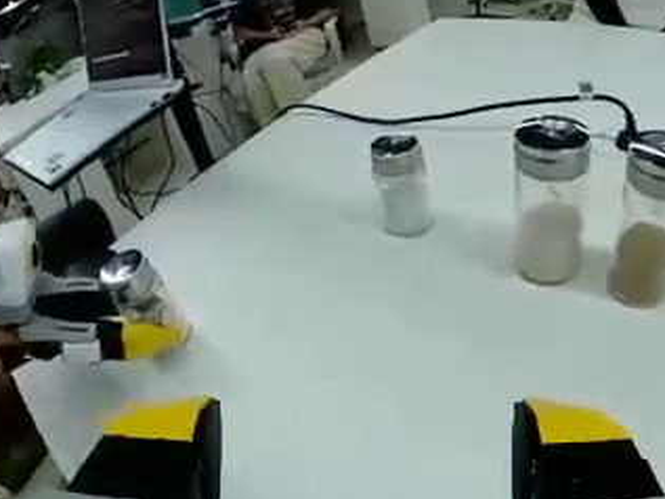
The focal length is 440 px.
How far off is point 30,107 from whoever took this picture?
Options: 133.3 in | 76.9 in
76.9 in
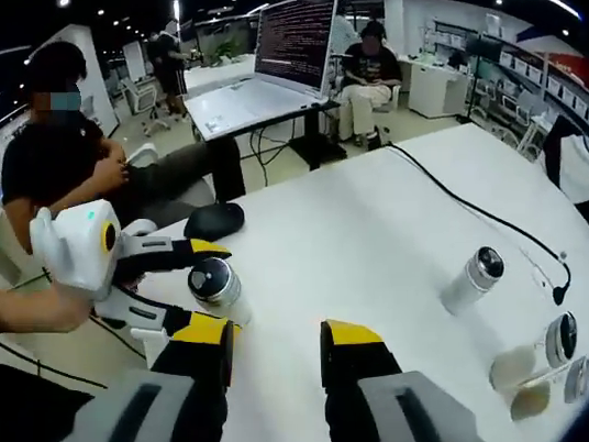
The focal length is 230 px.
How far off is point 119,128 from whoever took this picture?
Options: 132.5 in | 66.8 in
132.5 in
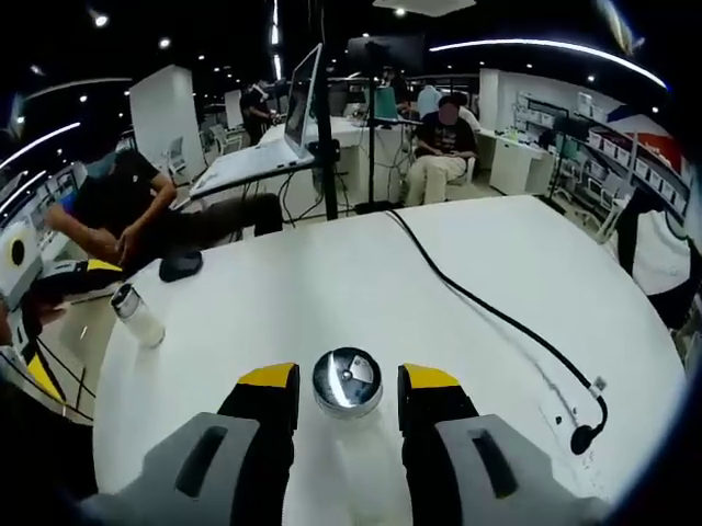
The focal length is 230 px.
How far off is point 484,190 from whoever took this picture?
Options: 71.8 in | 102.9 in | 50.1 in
102.9 in
